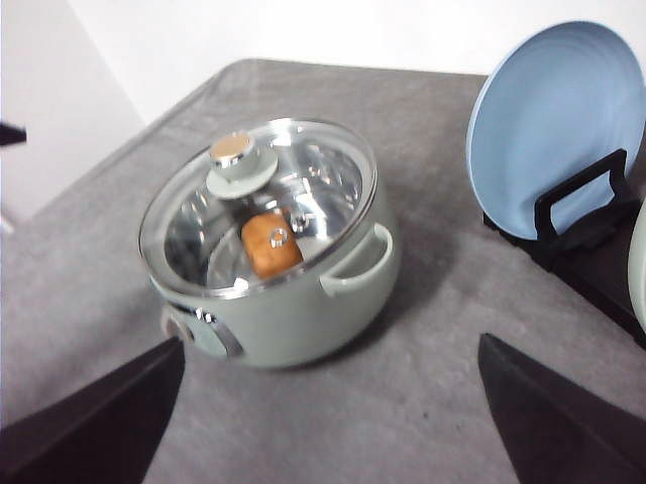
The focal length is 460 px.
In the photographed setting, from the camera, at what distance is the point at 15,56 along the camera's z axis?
124.1 centimetres

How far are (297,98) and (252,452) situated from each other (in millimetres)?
631

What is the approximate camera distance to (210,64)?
1150 millimetres

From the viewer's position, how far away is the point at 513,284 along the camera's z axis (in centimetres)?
45.7

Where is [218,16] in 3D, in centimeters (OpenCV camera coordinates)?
(-24.9, -49.5, 101.2)

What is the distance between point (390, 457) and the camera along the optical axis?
1.223ft

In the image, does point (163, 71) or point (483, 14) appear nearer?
point (483, 14)

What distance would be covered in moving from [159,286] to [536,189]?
37.7 centimetres

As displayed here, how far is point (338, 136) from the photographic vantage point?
472 millimetres

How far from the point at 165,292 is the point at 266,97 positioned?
0.581 metres

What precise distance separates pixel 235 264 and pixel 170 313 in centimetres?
11.8

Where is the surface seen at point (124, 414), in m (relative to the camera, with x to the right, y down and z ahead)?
(-0.040, 0.034, 0.089)

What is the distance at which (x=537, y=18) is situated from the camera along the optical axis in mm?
632

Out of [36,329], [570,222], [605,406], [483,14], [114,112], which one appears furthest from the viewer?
[114,112]

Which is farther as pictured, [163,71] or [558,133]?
[163,71]

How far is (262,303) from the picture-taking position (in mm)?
368

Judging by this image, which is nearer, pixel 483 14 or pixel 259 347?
pixel 259 347

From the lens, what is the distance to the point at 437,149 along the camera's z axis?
2.086 feet

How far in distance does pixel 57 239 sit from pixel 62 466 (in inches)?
30.94

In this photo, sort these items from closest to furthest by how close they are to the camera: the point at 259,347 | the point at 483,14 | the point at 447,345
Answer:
the point at 259,347 < the point at 447,345 < the point at 483,14

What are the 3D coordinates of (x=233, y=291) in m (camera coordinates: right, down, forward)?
(-0.079, 0.041, 0.367)

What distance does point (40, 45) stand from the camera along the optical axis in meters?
1.283

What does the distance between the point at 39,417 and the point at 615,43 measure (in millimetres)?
506
